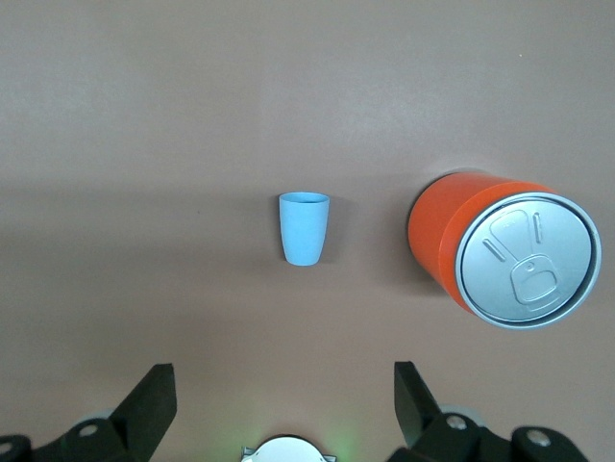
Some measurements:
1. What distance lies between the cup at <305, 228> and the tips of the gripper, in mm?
404 mm
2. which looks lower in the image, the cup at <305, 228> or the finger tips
the finger tips
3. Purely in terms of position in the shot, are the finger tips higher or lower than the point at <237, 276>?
lower
